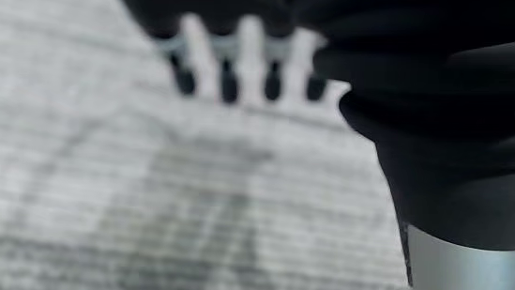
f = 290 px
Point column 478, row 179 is 13.3 cm above the floor.
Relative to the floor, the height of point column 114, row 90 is 0.0 cm.
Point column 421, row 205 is 12.0 cm above the floor.
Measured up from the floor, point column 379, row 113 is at 13.1 cm.
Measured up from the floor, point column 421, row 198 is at 12.2 cm.
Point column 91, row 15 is 0.0 cm above the floor.
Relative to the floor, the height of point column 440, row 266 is 11.1 cm.
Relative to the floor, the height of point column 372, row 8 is 14.7 cm.
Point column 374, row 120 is 13.0 cm above the floor.
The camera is 18.1 cm above the floor.
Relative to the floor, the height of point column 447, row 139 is 13.9 cm.
